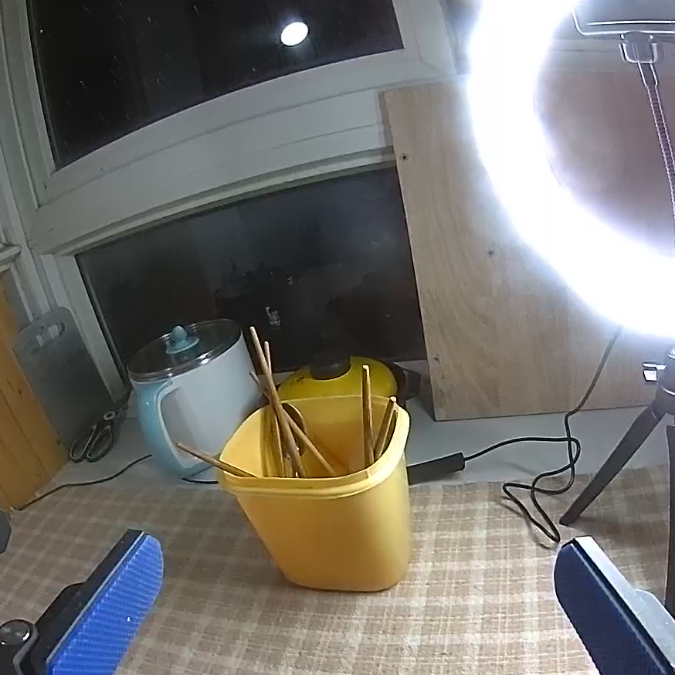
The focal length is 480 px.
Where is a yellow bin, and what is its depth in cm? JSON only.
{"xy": [340, 533], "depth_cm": 34.9}
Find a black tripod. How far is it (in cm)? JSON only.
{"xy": [674, 379], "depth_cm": 27.0}
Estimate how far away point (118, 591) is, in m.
0.086
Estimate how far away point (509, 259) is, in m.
0.506
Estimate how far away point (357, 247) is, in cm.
64.8
